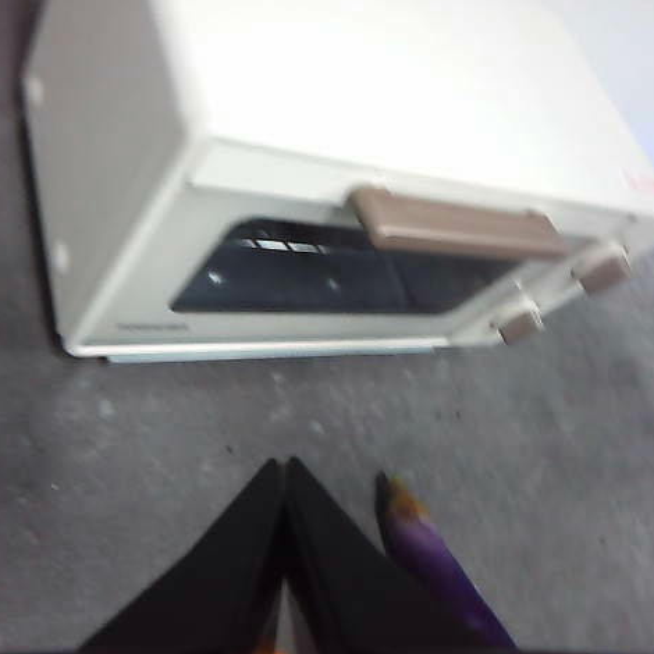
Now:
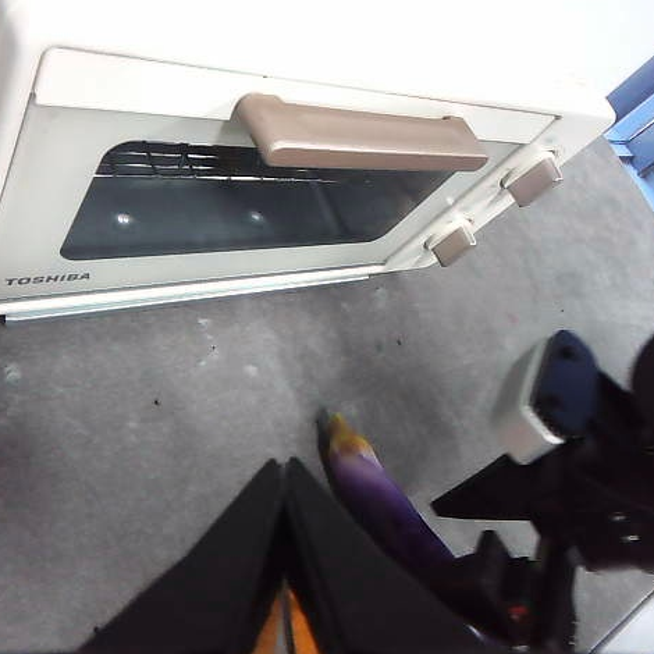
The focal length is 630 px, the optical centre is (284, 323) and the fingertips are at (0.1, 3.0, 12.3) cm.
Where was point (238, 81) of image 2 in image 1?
[356, 175]
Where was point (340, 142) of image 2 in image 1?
[437, 230]
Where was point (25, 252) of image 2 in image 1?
[140, 303]
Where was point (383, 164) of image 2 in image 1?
[469, 250]
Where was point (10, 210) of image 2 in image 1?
[139, 267]
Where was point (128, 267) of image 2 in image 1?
[220, 322]
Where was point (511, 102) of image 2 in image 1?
[590, 202]
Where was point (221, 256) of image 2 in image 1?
[299, 318]
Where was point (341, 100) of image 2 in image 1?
[440, 195]
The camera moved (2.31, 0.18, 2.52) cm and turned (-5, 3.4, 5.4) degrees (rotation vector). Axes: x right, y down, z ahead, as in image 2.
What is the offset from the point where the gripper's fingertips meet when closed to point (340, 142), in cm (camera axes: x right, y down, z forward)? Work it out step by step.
Match in image 1: (437, 230)
Lens distortion: small
With the camera's turn undone = (437, 230) rotated by (5, -3.4, -5.4) degrees = (388, 162)
Disparity in x = 388 - 340 = 48 px
Pixels from centre = 388 - 284 = 104 px
Depth = (focal length × move right - pixels from centre × move ahead) / disparity = (630 × 2.31 - 104 × 2.52) / 48 = (1455.3 - 262.08) / 48 = 1193.22 / 48 = 24.9 cm
Right of the camera = (x - centre x) × depth / focal length = (340 - 284) × 24.9 / 630 = 2.2 cm
Down from the camera = (y - centre y) × depth / focal length = (142 - 323) × 24.9 / 630 = -7.2 cm
From the fingertips = (right, down, depth) - fingertips = (2.2, -7.2, 24.9) - (0.1, 3.0, 12.3) = (2.1, -10.2, 12.6) cm
Would the fingertips close on that exact spot? no
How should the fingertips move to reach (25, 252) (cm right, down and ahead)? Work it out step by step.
Match in image 1: (140, 303)
Lens distortion: small
With the camera's turn undone = (140, 303) rotated by (5, -3.4, -5.4) degrees = (95, 263)
Disparity in x = 95 - 25 = 70 px
Pixels from centre = 95 - 284 = -189 px
Depth = (focal length × move right - pixels from centre × move ahead) / disparity = (630 × 2.31 - (-189) × 2.52) / 70 = (1455.3 - (-476.28)) / 70 = 1931.58 / 70 = 27.6 cm
Right of the camera = (x - centre x) × depth / focal length = (25 - 284) × 27.6 / 630 = -11.3 cm
Down from the camera = (y - centre y) × depth / focal length = (252 - 323) × 27.6 / 630 = -3.1 cm
From the fingertips = (right, down, depth) - fingertips = (-11.3, -3.1, 27.6) - (0.1, 3.0, 12.3) = (-11.4, -6.1, 15.3) cm
Would the fingertips close on that exact spot? no
